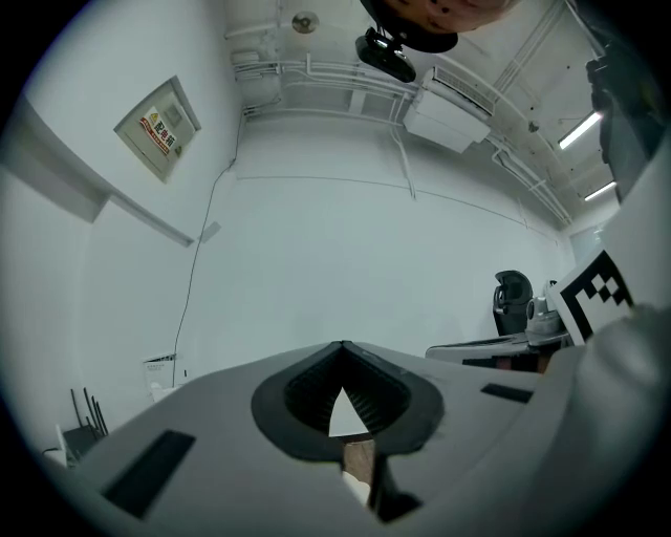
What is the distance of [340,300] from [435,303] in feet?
2.434

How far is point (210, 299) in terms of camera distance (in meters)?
0.885

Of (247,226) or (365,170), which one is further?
(365,170)

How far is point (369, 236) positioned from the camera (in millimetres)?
1131

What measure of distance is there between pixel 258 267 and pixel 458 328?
1598 mm

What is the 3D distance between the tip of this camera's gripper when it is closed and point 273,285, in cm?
95.6

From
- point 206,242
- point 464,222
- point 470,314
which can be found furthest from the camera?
point 464,222

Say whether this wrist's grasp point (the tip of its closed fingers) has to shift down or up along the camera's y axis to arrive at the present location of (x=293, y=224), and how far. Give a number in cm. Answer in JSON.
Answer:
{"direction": "up", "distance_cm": 35.6}

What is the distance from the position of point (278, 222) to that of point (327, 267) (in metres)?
0.479

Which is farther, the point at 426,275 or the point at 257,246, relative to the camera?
the point at 426,275

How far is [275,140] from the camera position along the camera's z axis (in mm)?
1236

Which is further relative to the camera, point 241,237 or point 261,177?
point 261,177

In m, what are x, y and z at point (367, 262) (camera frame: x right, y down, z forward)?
(0.208, -0.035, 1.085)

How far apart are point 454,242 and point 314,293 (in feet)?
4.245

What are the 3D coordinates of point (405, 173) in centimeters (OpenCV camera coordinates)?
(65.7, -91.5, 134.0)

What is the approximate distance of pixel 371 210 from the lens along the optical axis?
1185mm

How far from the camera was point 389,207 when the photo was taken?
1.216 metres

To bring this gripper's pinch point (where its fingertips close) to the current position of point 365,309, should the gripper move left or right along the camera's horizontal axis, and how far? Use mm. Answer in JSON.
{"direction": "right", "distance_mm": 175}

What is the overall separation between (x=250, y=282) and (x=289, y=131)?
4.972 feet

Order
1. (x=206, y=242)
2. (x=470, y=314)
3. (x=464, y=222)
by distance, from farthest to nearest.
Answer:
(x=464, y=222) → (x=470, y=314) → (x=206, y=242)

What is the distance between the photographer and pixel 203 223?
0.893 metres

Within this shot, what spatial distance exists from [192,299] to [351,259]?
1154 mm

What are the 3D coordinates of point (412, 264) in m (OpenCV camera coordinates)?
(0.566, -0.022, 1.130)

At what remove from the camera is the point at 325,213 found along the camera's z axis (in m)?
1.127

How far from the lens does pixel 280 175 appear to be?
115.5 centimetres

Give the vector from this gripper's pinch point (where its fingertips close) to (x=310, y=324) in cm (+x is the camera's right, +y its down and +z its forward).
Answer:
(-17.3, 30.1, 83.8)

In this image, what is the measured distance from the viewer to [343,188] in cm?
119.8
